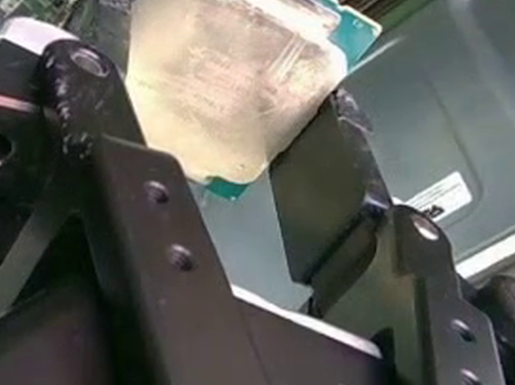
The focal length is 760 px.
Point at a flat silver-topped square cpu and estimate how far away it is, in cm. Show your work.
Position in the image: (230, 67)
Edges: (132, 10), (312, 117)
Apparent span = sqrt((312 - 132)^2 + (117 - 10)^2) = 209 px
True span: about 4.1 cm
Depth = focal length * true span / apparent span = 760 * 4.1 / 209 = 14.9 cm
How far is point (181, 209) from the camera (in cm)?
8.6
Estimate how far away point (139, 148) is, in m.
0.09
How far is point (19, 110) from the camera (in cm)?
10.6
